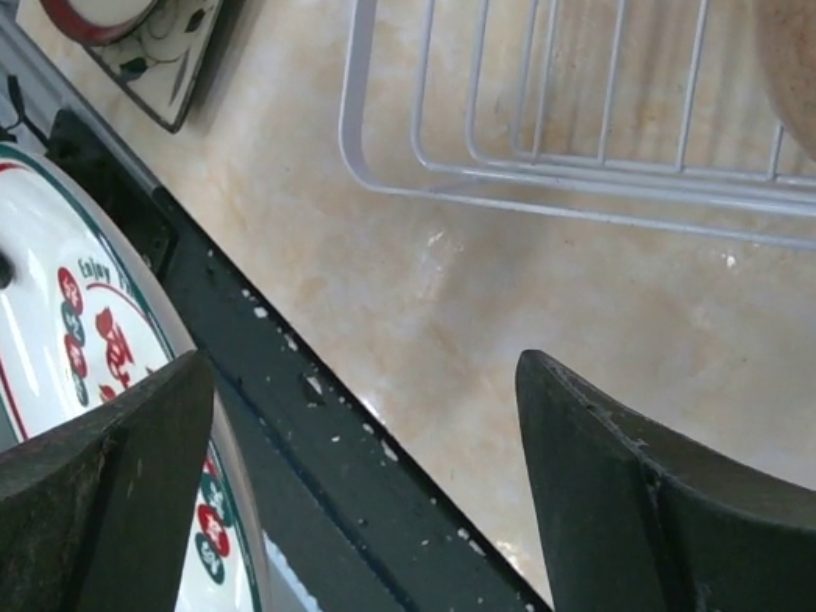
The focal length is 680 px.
Checking alignment with the square leaf-patterned plate at (150, 61): does the arm go left or right?

Left

How far must the end effector move forward until its tips are level with the square leaf-patterned plate at (150, 61)?

34.3 cm

